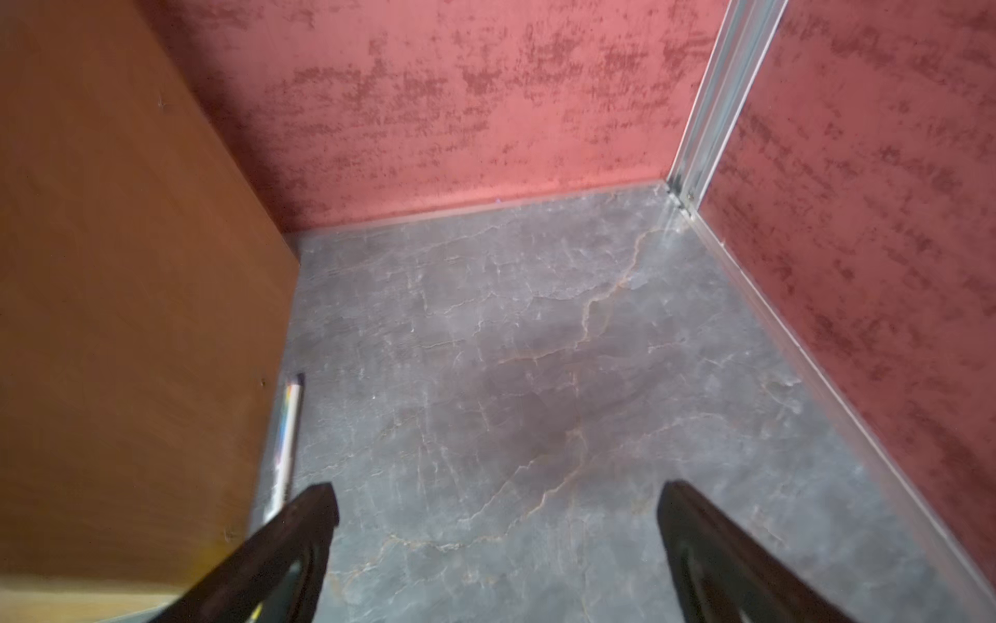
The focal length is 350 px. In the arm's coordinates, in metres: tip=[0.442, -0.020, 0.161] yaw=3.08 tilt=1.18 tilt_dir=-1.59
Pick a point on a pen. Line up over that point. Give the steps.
Pen: pixel (288, 430)
Going straight down, the gripper lands at: (513, 571)
Gap right in the image ≈ -0.160 m
Gap up in the image ≈ 0.075 m
Image right, in the arm's axes = (cos(yaw), sin(yaw)) = (cos(3.08), sin(3.08)) = (-0.998, 0.062)
Image up, in the arm's axes = (-sin(yaw), cos(yaw)) = (-0.062, -0.998)
Move = gap right × image right + gap up × image up = -0.160 × (-0.998, 0.062) + 0.075 × (-0.062, -0.998) = (0.155, -0.085) m
Goal = tip + move = (0.442, -0.020) + (0.155, -0.085) = (0.597, -0.105) m
Length of the move = √(0.155² + (-0.085)²) = 0.177 m
Lined up before the move (within 0.02 m)? 0.177 ≥ 0.02, so no
